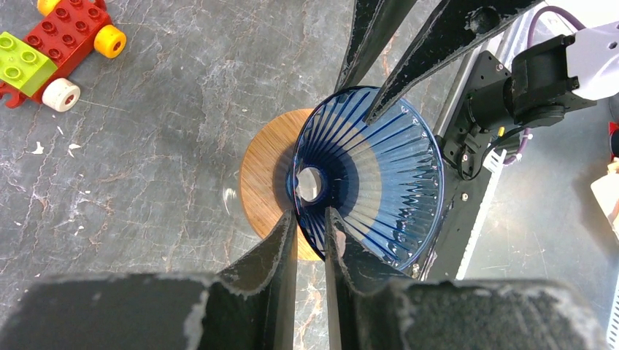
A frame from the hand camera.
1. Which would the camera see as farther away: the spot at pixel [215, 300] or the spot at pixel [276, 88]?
the spot at pixel [276, 88]
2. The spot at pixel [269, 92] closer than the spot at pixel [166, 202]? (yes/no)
no
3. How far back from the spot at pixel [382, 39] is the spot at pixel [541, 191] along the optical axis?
37.9 cm
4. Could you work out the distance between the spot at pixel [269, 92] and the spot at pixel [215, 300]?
33.8 cm
